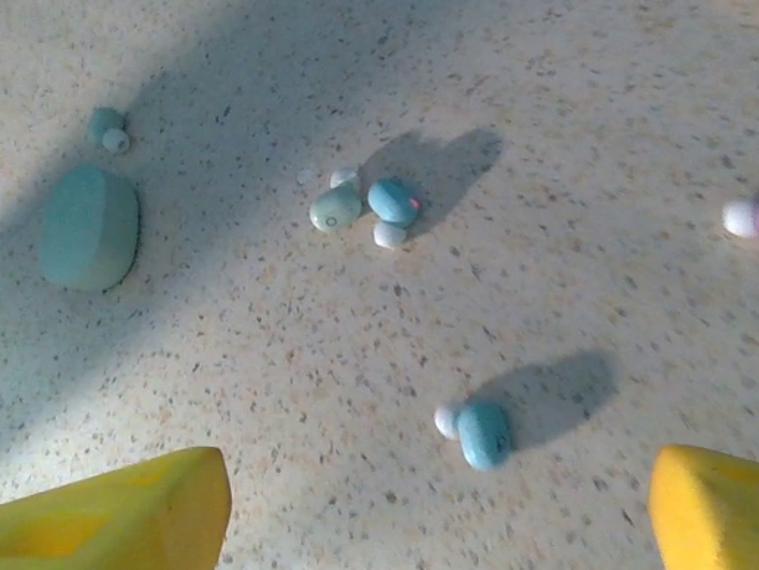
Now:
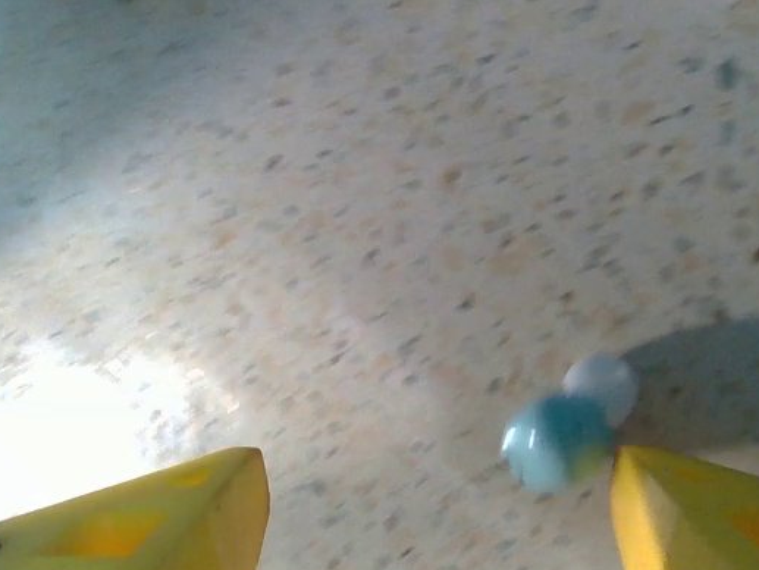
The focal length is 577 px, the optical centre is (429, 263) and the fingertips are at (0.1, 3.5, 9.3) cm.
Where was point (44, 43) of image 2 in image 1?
[46, 322]
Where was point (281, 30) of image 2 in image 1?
[199, 297]
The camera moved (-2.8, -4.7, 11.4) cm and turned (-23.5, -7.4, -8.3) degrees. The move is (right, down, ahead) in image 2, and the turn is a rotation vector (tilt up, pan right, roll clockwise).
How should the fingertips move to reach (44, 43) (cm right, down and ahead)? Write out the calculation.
Match in image 1: (46, 322)
Lens distortion: small
With the camera's turn undone = (46, 322) rotated by (23.5, 7.4, 8.3) degrees = (139, 33)
Shift in x = 139 - 44 = 95 px
Pixels from centre = 139 - 429 = -290 px
Depth = (focal length * move right - pixels from centre * move ahead) / shift = (577 * (-2.8) - (-290) * 11.4) / 95 = (-1615.6 - (-3306)) / 95 = 1690.4 / 95 = 17.8 cm
Right of the camera ≈ -12.0 cm
Down from the camera ≈ -6.9 cm
Offset = (right, down, depth) - fingertips = (-12.0, -6.9, 17.8) - (0.1, 3.5, 9.3) = (-12.1, -10.4, 8.5) cm
Between the fingers? no
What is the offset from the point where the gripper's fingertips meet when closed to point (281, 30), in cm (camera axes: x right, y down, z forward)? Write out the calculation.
Match in image 1: (199, 297)
Lens distortion: small
With the camera's turn undone = (199, 297) rotated by (23.5, 7.4, 8.3) degrees = (284, 25)
Shift in y = 25 - 30 = -5 px, too small to triangulate
Depth ≈ 13.5 cm
Right of the camera = (x - centre x) * depth / focal length = (281 - 429) * 13.5 / 577 = -3.5 cm
Down from the camera = (y - centre y) * depth / focal length = (30 - 263) * 13.5 / 577 = -5.5 cm
Offset = (right, down, depth) - fingertips = (-3.5, -5.5, 13.5) - (0.1, 3.5, 9.3) = (-3.6, -9.0, 4.2) cm
Between the fingers? no
